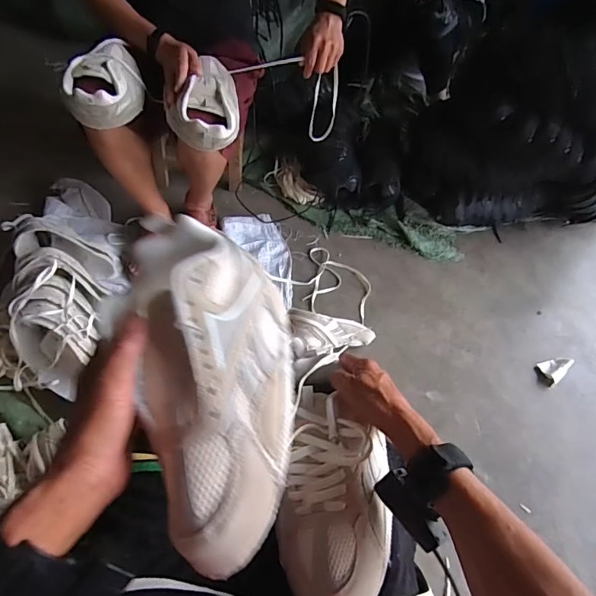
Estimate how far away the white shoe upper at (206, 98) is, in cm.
95.8
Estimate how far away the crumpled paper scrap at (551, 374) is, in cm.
126.5
